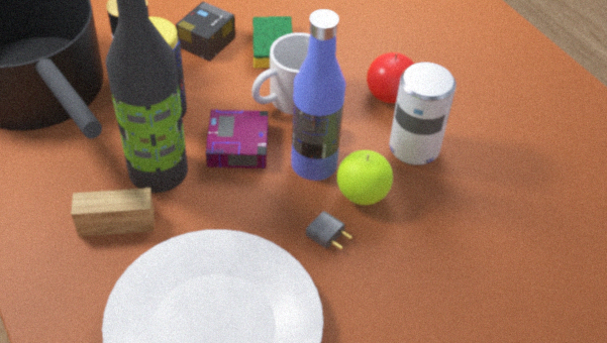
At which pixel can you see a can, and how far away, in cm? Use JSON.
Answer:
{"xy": [421, 113], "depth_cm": 94.1}

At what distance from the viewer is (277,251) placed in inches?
35.10

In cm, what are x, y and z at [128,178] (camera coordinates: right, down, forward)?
(-22.2, 0.8, 98.4)

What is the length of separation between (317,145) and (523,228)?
26.8cm

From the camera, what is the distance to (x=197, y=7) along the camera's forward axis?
3.762 feet

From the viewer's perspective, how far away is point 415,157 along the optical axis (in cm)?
100.0

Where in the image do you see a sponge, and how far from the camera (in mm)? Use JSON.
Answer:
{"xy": [267, 35], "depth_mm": 1139}

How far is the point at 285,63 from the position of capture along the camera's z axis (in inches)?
42.88

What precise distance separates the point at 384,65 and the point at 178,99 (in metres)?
0.301

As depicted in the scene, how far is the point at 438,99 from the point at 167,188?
0.347 m

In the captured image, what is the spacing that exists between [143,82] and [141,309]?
9.75 inches

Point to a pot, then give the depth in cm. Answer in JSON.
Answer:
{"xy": [21, 34], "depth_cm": 114.2}

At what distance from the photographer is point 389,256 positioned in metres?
0.919

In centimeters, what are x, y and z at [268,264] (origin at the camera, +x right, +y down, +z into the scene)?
(-4.0, 10.6, 88.8)

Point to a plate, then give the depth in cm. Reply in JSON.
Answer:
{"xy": [212, 326], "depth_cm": 84.4}

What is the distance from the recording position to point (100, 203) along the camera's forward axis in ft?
2.955

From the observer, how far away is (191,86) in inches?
43.29

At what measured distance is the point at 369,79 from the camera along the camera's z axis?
106.5cm
